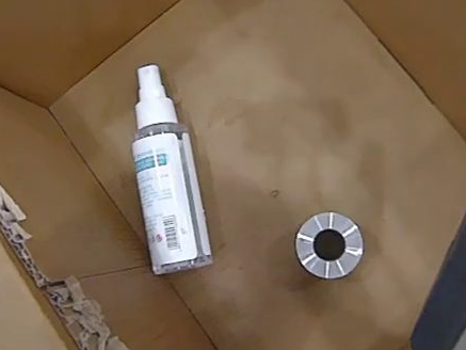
How wide is the spray bottle, for grasping purposes? 3.7 centimetres
Set the gripper width for the grey metal spool at (326, 238): how wide is it? 3.8 centimetres
Taking depth into account, what's the distance between the grey metal spool at (326, 238) and the spray bottle at (165, 172)? 10.7 centimetres
Okay, and how long is the spray bottle? 13.7 centimetres
